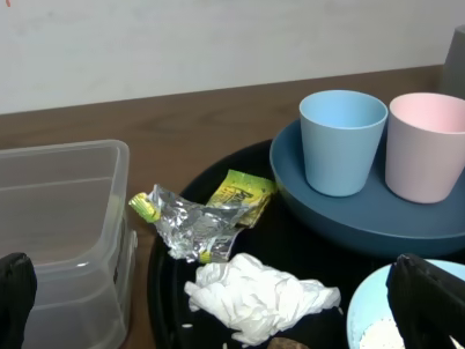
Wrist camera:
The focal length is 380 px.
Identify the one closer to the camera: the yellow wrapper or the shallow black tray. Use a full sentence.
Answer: Of the yellow wrapper and the shallow black tray, nearest the camera position is the shallow black tray.
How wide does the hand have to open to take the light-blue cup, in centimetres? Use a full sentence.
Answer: To grasp the light-blue cup, the gripper must open about 6.4 cm.
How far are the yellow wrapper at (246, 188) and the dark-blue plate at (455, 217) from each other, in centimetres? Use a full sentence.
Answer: As the crow flies, the yellow wrapper at (246, 188) to the dark-blue plate at (455, 217) is 18.2 cm.
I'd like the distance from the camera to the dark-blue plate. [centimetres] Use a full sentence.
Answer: Along the camera's viewing axis, the dark-blue plate is 31.6 cm out.
